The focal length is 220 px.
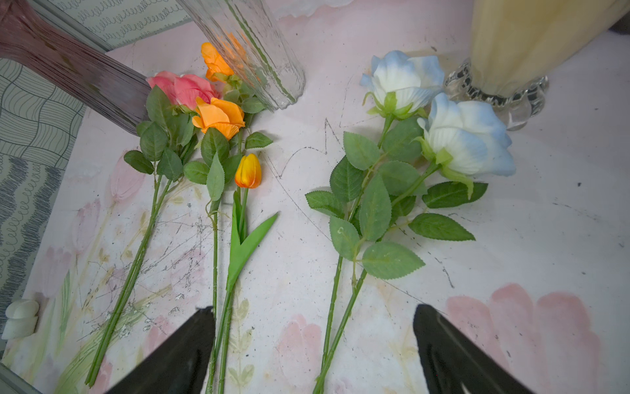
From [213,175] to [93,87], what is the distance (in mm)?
232

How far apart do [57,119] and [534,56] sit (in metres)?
0.897

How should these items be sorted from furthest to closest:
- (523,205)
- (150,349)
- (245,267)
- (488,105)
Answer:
(150,349) → (245,267) → (523,205) → (488,105)

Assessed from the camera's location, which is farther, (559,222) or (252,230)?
(252,230)

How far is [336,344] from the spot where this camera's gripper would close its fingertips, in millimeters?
157

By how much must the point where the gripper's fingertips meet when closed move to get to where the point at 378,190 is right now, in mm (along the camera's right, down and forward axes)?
(65, -52, 121)

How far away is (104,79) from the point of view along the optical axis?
0.343m

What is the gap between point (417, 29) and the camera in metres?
0.291

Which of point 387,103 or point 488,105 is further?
point 387,103

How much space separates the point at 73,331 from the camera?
15.33 inches

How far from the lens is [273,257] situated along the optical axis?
288mm

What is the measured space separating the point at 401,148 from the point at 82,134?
736 millimetres

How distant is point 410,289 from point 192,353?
0.209 meters

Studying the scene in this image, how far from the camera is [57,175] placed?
1.826 ft

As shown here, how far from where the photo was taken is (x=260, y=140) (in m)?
0.321

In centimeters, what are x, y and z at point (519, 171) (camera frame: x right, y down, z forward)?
(20.4, -1.9, 21.6)

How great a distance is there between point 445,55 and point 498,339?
11.29 inches

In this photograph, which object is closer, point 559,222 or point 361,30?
point 559,222

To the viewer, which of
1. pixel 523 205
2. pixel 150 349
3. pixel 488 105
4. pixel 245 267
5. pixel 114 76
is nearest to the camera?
pixel 488 105

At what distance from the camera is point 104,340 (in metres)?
0.351

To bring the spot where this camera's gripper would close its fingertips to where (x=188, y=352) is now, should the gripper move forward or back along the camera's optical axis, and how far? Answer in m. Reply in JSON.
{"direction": "back", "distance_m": 0.017}

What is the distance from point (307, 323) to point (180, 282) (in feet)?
0.682

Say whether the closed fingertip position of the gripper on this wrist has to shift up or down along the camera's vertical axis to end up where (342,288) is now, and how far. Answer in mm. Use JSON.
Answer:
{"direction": "down", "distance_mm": 51}

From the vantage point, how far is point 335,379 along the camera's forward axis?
23.0cm

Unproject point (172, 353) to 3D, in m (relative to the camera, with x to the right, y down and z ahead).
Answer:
(-0.044, 0.048, 0.070)

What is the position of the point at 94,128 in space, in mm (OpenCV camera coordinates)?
(-523, -143, 530)

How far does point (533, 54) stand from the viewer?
0.481 feet
